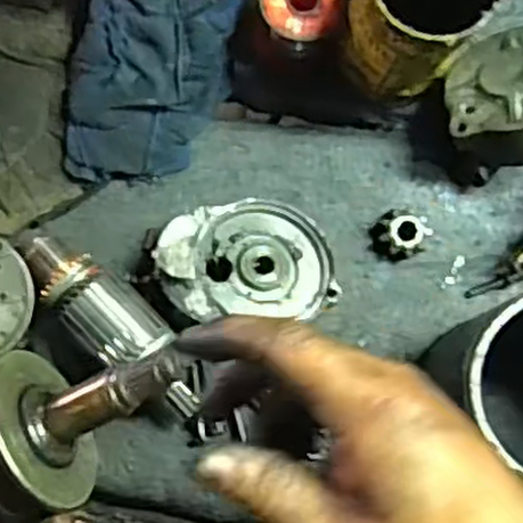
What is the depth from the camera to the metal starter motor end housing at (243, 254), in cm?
53.1
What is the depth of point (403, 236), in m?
0.54
